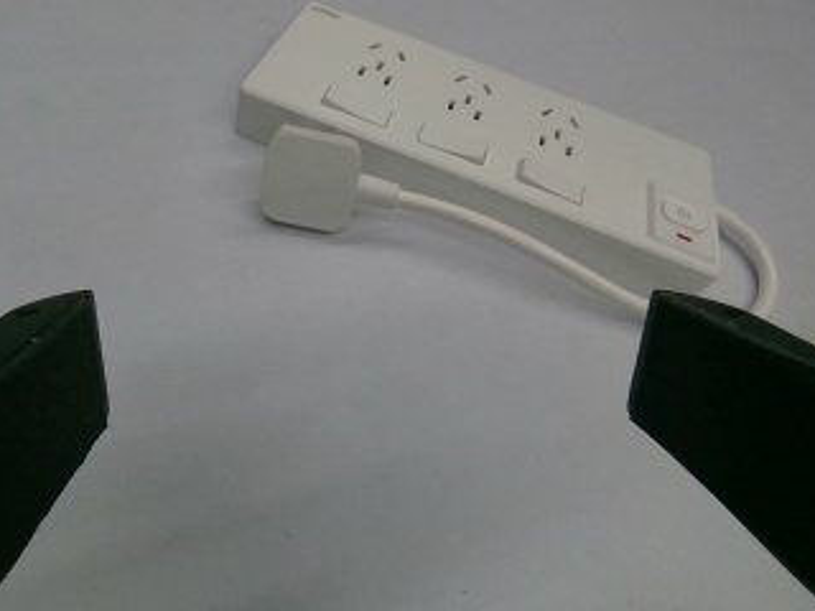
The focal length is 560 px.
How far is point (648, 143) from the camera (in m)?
0.263
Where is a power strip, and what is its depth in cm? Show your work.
Location: (482, 141)
Edge pixels: (264, 60), (716, 239)
Size in pixels = √((716 - 264)² + (239 - 60)²) = 486 px
Real size ≈ 20.8 cm
Distance = focal length · real size / size in pixels = 560 · 20.8 / 486 = 24.0 cm
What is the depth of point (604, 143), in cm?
25.7
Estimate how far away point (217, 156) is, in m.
0.240
